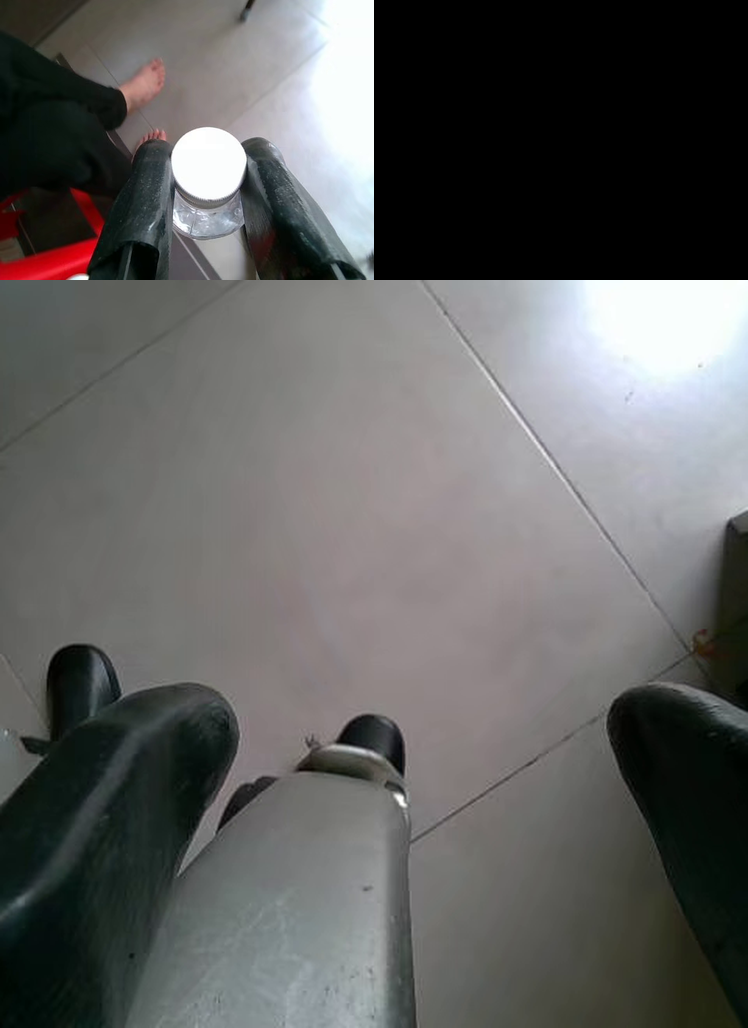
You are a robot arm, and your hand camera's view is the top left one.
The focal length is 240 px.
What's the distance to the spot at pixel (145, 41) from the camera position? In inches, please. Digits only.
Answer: 33.8
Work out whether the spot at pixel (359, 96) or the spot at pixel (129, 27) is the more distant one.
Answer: spot at pixel (129, 27)
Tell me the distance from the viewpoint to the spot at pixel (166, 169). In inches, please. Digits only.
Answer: 3.0
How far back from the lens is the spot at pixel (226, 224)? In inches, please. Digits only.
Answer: 4.0
